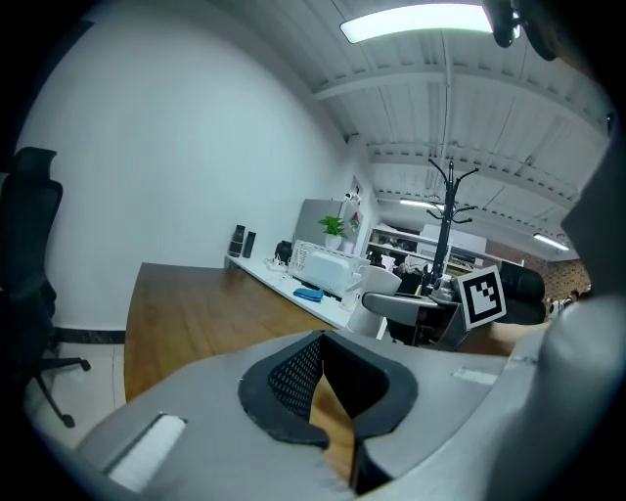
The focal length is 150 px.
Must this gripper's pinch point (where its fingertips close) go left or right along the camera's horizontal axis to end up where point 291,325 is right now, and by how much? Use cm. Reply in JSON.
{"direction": "left", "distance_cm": 8.6}

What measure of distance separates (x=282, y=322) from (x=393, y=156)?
2752mm

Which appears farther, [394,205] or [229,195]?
[394,205]

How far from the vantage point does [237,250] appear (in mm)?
1039

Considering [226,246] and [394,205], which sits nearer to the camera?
[226,246]

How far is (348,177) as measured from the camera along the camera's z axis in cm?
184.6

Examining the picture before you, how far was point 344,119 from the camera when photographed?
1.627 metres

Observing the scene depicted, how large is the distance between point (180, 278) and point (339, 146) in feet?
7.277

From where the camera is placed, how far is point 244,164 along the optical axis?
0.955 metres

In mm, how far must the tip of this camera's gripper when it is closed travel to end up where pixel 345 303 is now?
583

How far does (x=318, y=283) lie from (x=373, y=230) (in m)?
3.128

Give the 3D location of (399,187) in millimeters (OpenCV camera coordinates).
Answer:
(1918, -1463, 2922)

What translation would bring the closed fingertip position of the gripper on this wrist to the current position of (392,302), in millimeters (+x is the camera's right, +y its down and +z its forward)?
(91, 12, 61)

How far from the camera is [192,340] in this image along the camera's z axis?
25.6 centimetres

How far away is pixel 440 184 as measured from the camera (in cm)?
215.8

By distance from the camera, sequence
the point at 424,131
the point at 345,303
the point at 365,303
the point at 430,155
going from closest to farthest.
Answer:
1. the point at 365,303
2. the point at 345,303
3. the point at 424,131
4. the point at 430,155

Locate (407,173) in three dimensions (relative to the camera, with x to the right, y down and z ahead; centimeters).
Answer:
(174.7, -148.0, 233.0)

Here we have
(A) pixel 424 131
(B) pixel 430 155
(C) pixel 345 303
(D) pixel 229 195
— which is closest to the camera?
(C) pixel 345 303

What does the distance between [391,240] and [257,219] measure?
123.82 inches

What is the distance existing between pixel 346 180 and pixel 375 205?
2008 mm

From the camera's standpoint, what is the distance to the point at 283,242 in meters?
1.144

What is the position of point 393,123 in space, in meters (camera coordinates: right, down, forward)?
(1.018, -1.659, 1.411)

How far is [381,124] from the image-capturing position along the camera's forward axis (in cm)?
150.5

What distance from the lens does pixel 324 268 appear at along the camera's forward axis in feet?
2.655

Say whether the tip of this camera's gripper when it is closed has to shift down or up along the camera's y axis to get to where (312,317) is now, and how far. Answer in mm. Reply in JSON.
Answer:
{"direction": "down", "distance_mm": 209}

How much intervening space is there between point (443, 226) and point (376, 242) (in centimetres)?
295.0

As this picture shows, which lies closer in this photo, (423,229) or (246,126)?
(246,126)
